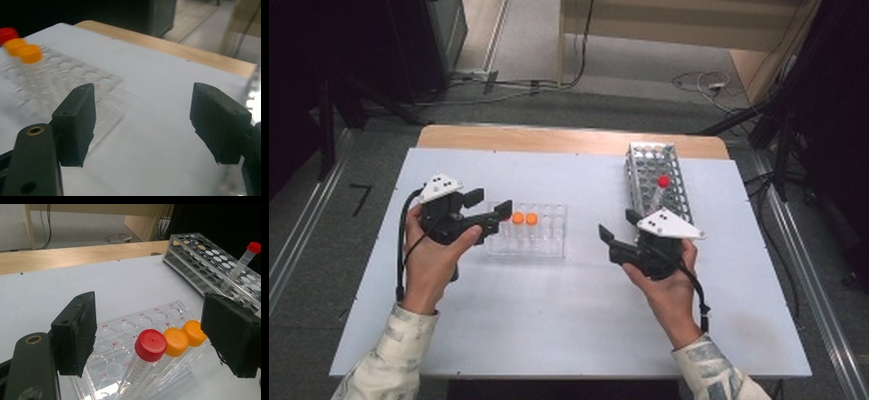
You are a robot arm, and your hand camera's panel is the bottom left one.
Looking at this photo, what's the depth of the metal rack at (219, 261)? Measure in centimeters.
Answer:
It's roughly 36.4cm from the lens.
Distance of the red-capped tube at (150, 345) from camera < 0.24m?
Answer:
Yes.
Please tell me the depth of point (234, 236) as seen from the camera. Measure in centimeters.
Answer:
Point (234, 236) sits about 109.2cm away.
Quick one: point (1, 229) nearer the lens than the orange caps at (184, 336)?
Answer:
No.
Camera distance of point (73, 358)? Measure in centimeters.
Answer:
About 7.0cm.
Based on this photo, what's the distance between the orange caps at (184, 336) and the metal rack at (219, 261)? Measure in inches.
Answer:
My estimate is 11.4in.
